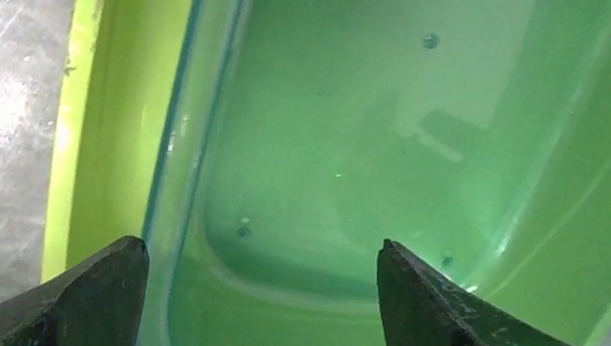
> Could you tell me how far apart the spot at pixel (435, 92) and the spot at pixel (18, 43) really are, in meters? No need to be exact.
approx 0.21 meters
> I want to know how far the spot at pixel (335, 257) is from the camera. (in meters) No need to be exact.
I'd estimate 0.34 meters.
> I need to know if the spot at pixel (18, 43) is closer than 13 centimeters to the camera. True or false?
False
